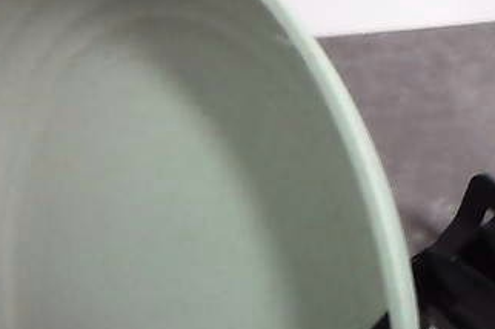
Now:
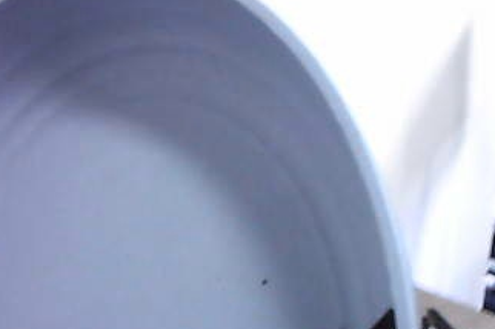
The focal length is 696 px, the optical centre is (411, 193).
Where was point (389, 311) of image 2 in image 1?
on the gripper
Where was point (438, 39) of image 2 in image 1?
out of view
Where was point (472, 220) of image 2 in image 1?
out of view
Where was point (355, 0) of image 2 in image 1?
out of view
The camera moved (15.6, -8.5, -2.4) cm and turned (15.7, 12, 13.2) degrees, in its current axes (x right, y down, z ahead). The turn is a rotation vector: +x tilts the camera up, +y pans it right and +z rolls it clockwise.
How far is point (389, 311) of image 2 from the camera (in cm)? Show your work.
In image 1: it moves with the camera, so can't triangulate
Estimated depth ~ 12.9 cm
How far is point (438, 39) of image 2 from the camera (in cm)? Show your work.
In image 1: out of view, so can't triangulate
Estimated depth ~ 124.7 cm
